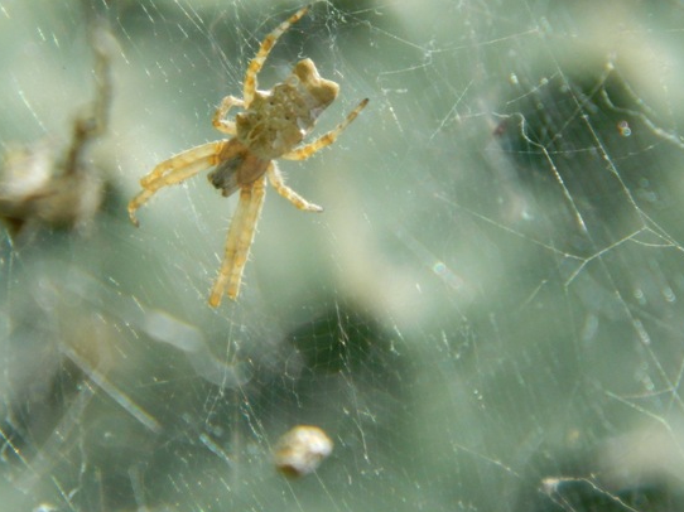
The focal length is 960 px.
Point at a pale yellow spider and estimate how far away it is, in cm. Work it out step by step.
Pixel: (253, 151)
Endpoints: (210, 305), (306, 8)
Apparent size = √((306 - 210)² + (305 - 8)²) = 312 px
Physical size ≈ 1.3 cm
Depth = focal length · physical size / apparent size = 960 · 1.3 / 312 = 4.0 cm
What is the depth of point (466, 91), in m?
0.046
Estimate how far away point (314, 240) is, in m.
0.045
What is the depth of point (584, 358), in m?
0.047
